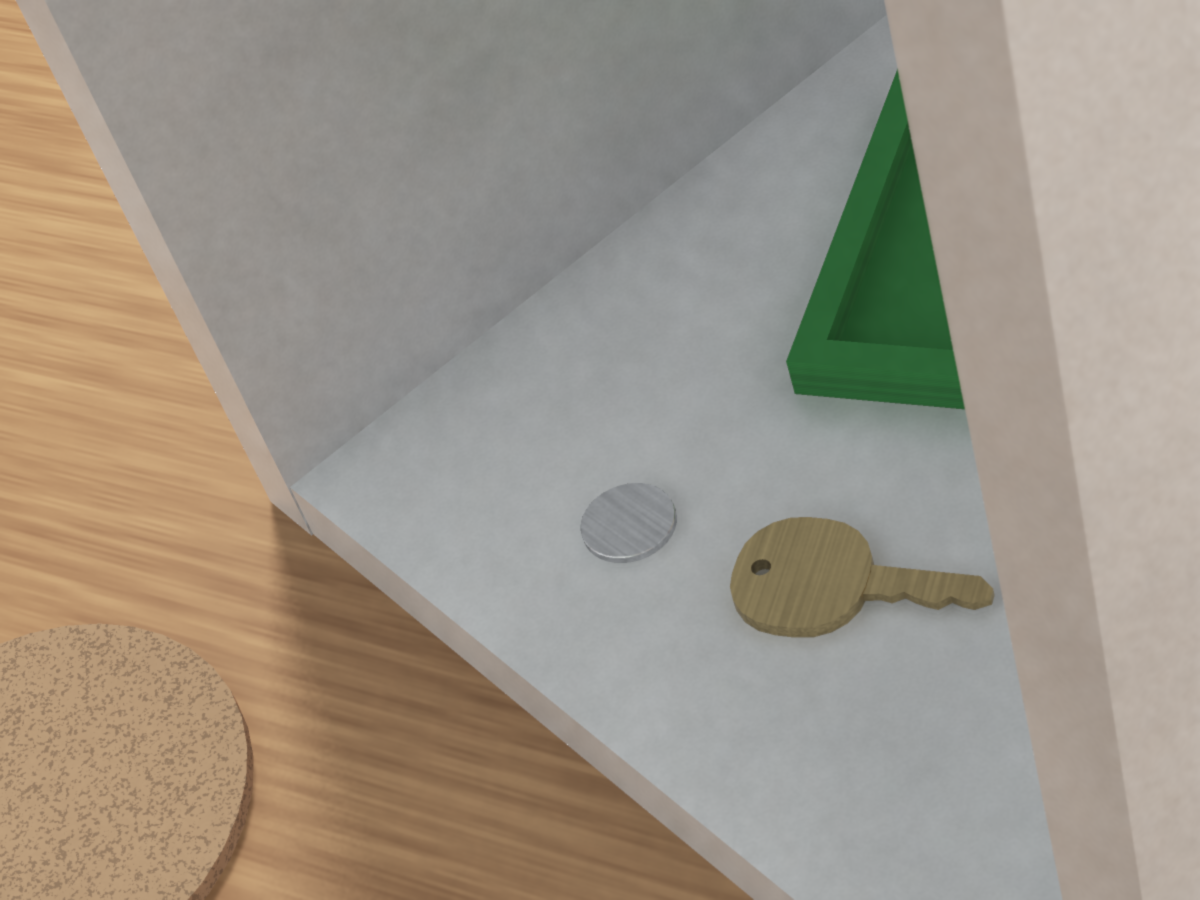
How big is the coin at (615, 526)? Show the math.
Actual span: about 1.9 cm
Edge pixels: (583, 537), (674, 507)
Apparent span = sqrt((674 - 583)^2 + (537 - 507)^2) = 96 px
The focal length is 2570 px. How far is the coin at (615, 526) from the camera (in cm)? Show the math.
Depth = focal length * actual span / apparent span = 2570 * 1.9 / 96 = 50.9 cm
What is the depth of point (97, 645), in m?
0.550
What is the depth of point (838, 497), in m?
0.513
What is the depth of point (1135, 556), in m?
0.285
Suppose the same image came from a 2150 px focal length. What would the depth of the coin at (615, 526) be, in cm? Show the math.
Depth = focal length * actual span / apparent span = 2150 * 1.9 / 96 = 42.6 cm
